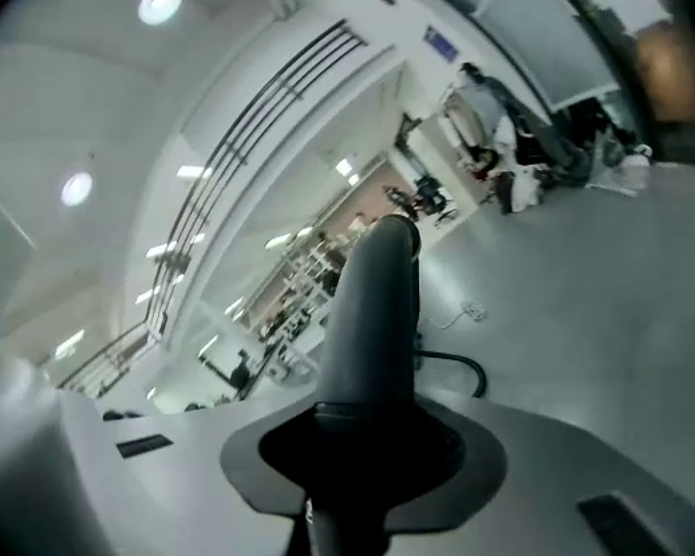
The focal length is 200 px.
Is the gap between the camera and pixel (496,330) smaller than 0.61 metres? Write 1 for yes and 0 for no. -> 0
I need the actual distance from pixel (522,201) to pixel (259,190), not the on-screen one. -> Best guess: 3.56 metres.
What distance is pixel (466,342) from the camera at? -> Close to 1.20 metres.
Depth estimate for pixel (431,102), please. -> Depth: 2.50 metres.
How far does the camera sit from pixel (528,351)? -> Its depth is about 0.79 metres.
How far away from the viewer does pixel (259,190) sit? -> Its depth is about 2.96 metres.
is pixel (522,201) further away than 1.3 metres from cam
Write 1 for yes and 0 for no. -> 1
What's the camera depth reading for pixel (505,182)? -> It's about 1.75 metres away.
